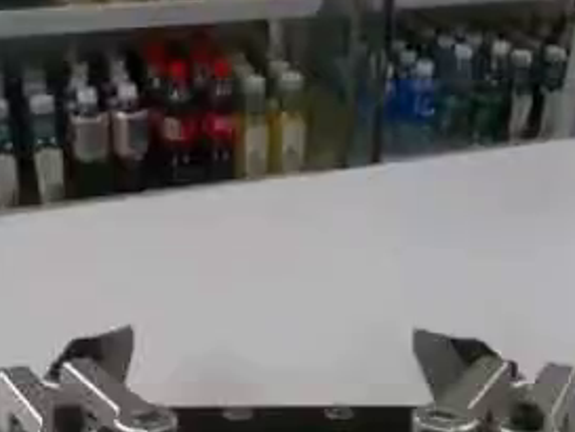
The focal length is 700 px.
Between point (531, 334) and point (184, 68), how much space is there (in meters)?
0.941

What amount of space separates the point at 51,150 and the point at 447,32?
0.826 metres

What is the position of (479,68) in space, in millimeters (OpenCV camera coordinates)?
(364, -283, 1345)

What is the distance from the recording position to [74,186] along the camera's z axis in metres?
1.174

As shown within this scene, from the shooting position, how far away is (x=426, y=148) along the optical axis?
1.383 m

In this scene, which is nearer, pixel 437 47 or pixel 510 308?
pixel 510 308

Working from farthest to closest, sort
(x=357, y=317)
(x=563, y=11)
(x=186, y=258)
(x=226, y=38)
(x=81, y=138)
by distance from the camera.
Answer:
(x=563, y=11) > (x=226, y=38) > (x=81, y=138) > (x=186, y=258) > (x=357, y=317)

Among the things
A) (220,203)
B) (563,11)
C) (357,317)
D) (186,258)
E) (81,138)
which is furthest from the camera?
(563,11)

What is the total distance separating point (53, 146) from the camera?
1.127 m

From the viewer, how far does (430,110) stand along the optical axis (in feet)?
4.366

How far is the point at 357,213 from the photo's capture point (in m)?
0.395

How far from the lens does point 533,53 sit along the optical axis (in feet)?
4.597

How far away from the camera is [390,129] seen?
134.1 cm

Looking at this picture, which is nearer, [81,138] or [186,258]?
[186,258]

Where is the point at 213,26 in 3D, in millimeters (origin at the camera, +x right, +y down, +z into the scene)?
(-145, -370, 1331)

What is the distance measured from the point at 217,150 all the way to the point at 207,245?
886mm

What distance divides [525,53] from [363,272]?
3.820ft

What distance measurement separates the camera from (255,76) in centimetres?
120.9

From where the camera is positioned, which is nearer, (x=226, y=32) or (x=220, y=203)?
(x=220, y=203)

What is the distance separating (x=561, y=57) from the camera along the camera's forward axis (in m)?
1.400

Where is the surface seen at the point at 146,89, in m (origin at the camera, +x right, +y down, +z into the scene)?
(-0.243, -0.217, 1.168)

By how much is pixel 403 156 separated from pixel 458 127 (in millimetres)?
128
